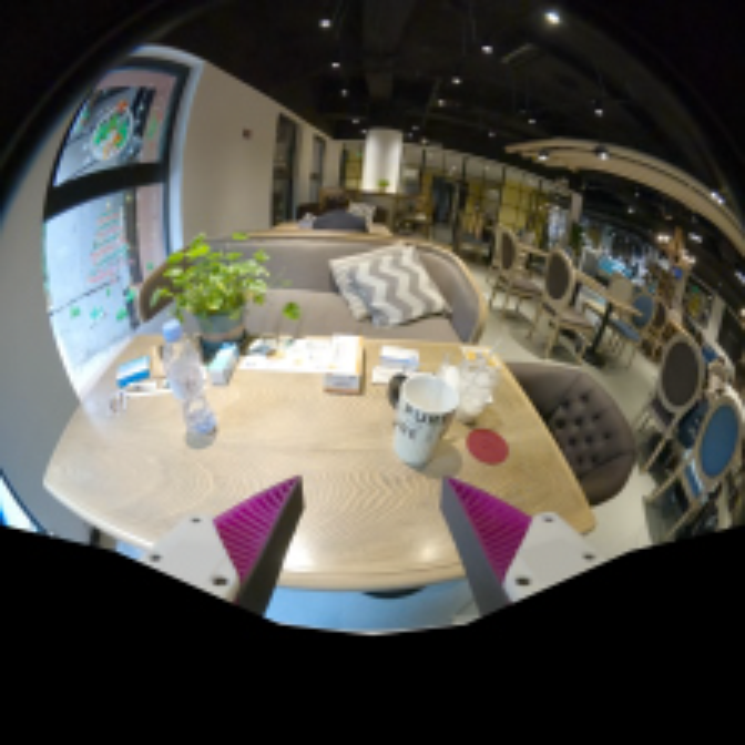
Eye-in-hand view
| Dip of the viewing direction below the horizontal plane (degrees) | 36 |
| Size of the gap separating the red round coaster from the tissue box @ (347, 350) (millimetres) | 243 |
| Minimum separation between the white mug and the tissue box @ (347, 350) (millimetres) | 96 |
